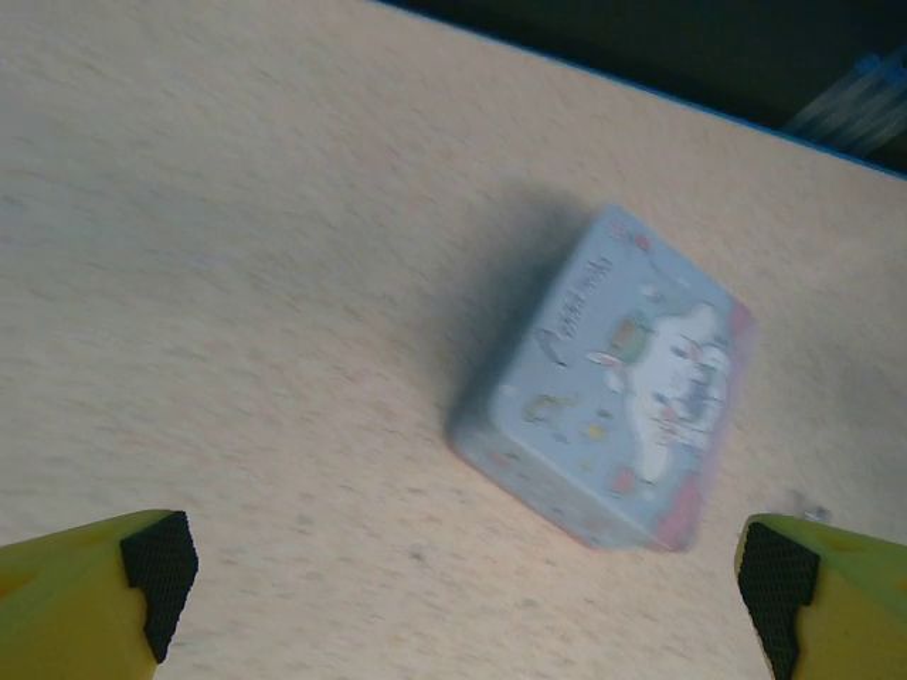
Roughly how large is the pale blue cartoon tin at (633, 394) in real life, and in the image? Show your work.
Actual size ≈ 18.2 cm
Endpoints: (545, 516), (714, 282)
Size in pixels = √((714 - 545)² + (516 - 282)²) = 289 px
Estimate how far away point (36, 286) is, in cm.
28.7
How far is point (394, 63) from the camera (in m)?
0.432
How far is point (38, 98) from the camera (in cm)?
32.4
